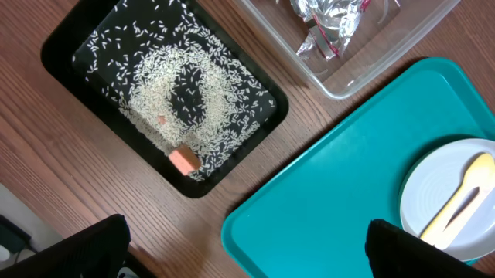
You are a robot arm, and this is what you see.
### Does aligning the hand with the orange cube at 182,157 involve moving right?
No.

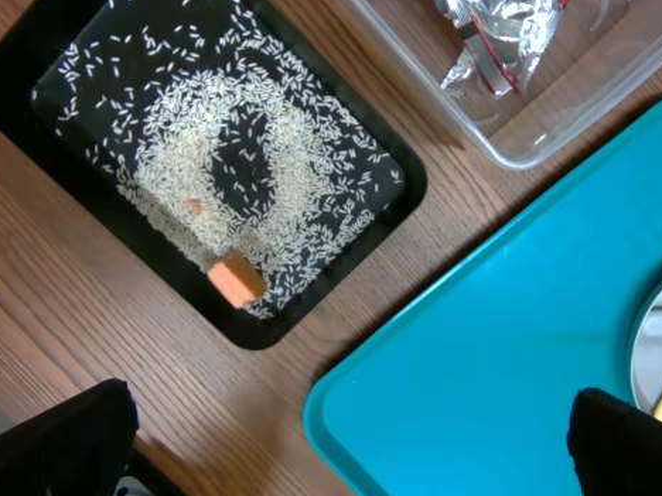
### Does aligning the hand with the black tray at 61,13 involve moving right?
No.

